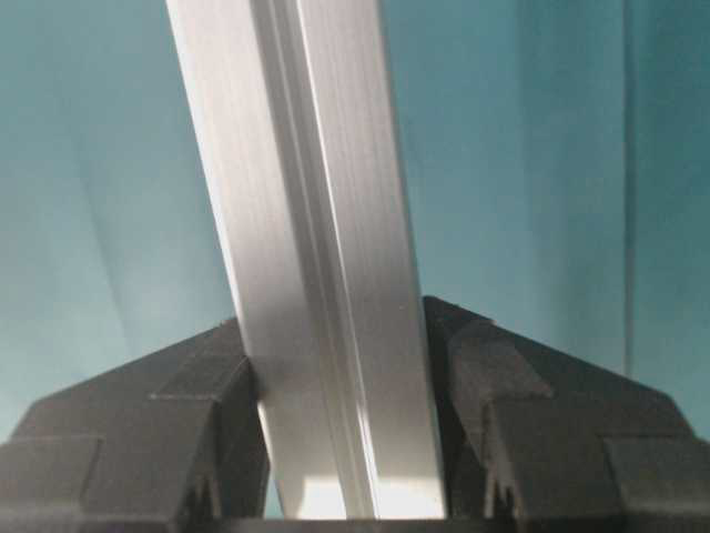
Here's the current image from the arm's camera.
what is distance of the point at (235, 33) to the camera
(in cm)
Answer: 10.0 centimeters
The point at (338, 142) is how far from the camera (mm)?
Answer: 106 millimeters
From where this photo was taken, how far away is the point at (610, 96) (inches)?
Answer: 16.4 inches
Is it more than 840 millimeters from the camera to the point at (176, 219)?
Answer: nope
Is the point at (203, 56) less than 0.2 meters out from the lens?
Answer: yep
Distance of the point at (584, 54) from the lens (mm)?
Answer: 409 millimeters
